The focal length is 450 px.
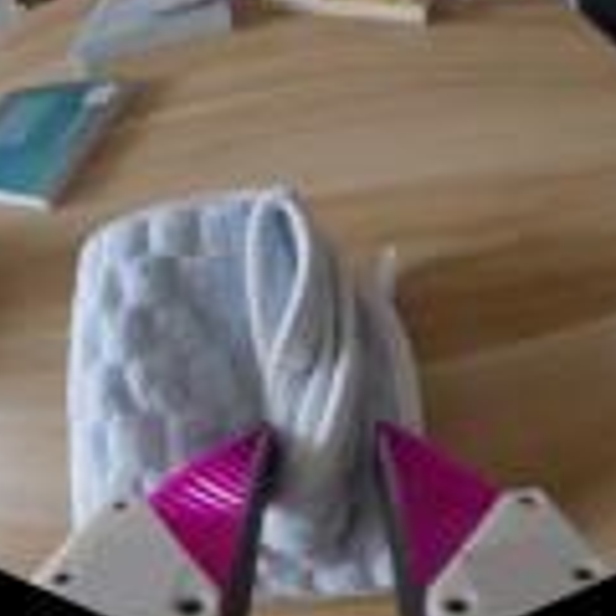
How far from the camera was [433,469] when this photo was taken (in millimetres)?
126

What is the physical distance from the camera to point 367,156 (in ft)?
1.085

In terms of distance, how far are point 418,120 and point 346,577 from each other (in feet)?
1.093

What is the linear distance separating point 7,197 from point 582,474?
1.694 ft

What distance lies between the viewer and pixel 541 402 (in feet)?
0.754

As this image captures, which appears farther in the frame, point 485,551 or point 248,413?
point 248,413

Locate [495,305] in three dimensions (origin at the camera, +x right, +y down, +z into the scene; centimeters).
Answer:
(11.6, 0.0, 26.2)

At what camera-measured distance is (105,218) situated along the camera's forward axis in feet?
1.116

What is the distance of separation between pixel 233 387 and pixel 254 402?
11 mm

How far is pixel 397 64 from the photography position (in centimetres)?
38.5

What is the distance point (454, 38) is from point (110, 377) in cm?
45.4

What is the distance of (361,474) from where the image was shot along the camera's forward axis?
0.178 metres

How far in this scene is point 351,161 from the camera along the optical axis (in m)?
0.331

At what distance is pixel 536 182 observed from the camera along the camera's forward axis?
30.0cm

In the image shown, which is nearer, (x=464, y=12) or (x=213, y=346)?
(x=213, y=346)

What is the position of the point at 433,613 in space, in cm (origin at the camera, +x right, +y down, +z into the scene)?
(2.3, 5.8, 6.6)

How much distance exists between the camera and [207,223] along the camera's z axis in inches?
8.13

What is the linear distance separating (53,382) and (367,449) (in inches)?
8.78

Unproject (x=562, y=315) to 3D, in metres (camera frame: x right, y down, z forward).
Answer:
(0.159, 0.009, 0.251)

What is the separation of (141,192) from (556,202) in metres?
0.330

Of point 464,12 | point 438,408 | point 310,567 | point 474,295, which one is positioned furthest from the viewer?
point 464,12

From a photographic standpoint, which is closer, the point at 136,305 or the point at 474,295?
the point at 136,305

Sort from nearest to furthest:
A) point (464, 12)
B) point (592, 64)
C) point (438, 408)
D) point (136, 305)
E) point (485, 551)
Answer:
point (485, 551) < point (136, 305) < point (438, 408) < point (592, 64) < point (464, 12)
